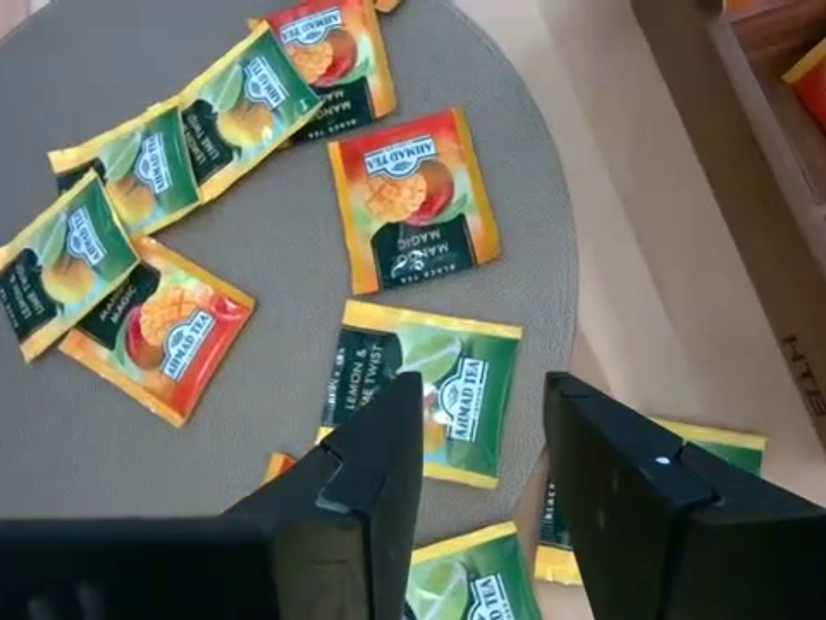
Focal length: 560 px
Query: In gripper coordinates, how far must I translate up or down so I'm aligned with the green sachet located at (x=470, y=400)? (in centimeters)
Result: 5.6 cm down
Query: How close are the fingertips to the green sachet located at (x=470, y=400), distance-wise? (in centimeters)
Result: 11.4 cm
